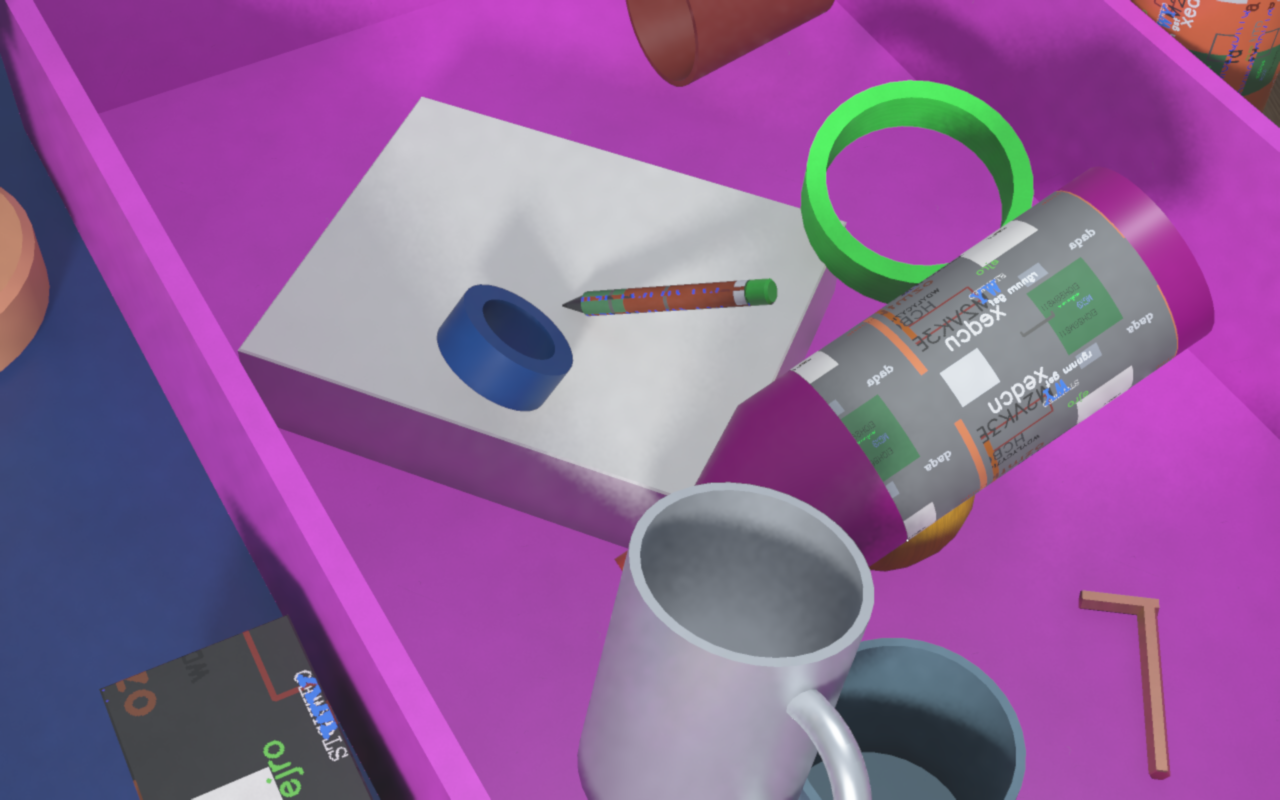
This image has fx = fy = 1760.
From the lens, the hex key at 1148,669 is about 0.647 meters away.
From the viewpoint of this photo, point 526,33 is 0.877 meters away.
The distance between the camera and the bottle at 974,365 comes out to 0.559 meters.
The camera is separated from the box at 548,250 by 0.721 meters.
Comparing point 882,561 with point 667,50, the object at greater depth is point 667,50.
